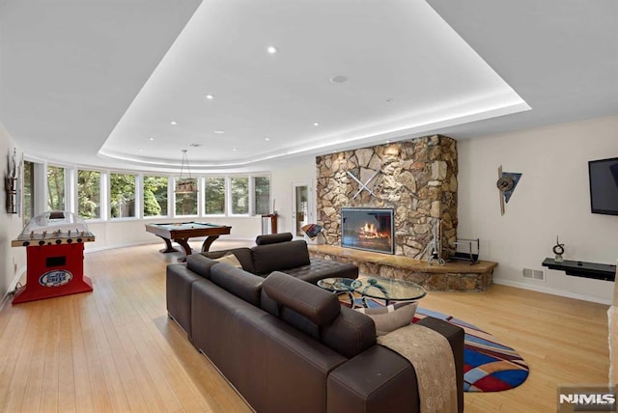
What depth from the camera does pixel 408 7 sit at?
2.10 meters

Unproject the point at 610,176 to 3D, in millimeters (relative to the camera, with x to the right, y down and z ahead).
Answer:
(3731, -376, 3660)

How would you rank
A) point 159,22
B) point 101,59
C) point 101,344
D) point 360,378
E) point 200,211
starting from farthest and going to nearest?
point 200,211, point 101,344, point 101,59, point 159,22, point 360,378

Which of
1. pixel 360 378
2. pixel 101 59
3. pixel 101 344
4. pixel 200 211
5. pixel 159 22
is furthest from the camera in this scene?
pixel 200 211

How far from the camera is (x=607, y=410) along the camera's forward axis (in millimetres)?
1851

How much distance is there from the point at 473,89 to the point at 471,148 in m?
1.79

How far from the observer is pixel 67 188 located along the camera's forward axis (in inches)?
300

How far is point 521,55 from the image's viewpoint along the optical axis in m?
2.35

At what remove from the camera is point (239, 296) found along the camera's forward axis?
7.51 ft

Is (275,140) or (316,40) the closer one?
(316,40)

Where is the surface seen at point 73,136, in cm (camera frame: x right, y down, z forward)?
(-381, -113, 480)

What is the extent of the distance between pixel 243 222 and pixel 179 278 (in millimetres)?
7534

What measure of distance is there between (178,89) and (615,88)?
4.71 meters

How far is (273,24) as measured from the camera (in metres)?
2.29

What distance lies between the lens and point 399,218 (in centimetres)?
550

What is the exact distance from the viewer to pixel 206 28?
233 centimetres

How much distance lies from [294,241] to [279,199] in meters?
5.37

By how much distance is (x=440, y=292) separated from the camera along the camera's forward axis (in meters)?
4.44

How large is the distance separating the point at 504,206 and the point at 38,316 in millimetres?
6645

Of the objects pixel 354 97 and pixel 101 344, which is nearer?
pixel 101 344

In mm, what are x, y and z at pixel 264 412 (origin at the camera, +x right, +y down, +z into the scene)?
(-268, 1230, 1767)

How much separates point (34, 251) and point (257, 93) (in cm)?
385

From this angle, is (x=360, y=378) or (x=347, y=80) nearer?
(x=360, y=378)
